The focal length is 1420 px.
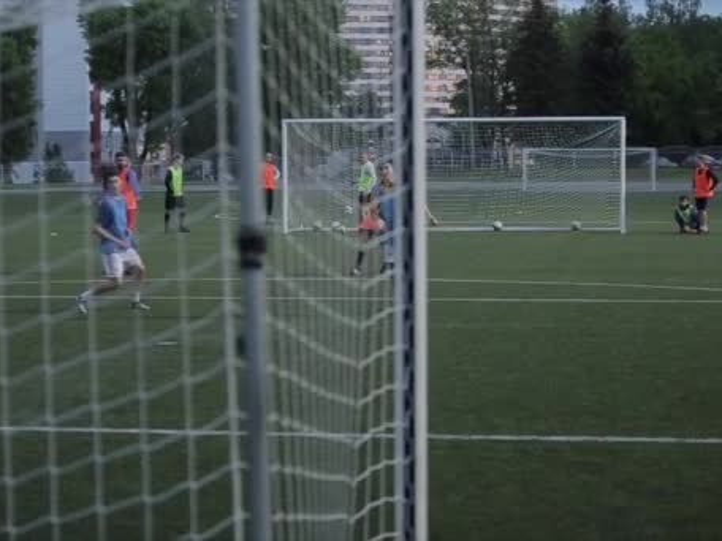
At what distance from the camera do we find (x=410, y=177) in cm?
531

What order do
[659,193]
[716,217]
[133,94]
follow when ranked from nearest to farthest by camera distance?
[133,94]
[716,217]
[659,193]

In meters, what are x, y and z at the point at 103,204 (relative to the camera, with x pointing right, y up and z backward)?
(-2.58, 0.66, -14.18)

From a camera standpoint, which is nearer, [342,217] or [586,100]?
[342,217]

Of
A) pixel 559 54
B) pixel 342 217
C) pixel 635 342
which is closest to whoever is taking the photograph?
pixel 342 217

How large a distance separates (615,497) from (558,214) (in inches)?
1044

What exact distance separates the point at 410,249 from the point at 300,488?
42.5 inches

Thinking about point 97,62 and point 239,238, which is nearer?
point 239,238

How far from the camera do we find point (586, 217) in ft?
110

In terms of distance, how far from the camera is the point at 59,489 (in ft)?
25.0

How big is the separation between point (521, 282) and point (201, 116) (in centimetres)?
1506

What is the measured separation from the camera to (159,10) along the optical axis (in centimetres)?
476

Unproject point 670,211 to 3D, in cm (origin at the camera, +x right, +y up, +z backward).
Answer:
(944, 181, -4372)

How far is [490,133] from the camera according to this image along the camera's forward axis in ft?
113

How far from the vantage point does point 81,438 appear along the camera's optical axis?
347 inches

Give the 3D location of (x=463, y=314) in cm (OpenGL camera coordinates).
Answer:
(112, -48, -1562)

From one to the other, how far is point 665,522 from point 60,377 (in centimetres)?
540

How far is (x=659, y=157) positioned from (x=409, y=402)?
63096 millimetres

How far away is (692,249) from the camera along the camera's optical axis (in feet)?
86.0

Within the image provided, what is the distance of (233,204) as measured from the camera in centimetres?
504

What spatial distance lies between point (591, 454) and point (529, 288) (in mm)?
10226

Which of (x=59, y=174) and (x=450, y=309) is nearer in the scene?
(x=59, y=174)

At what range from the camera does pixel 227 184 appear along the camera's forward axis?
4505 mm
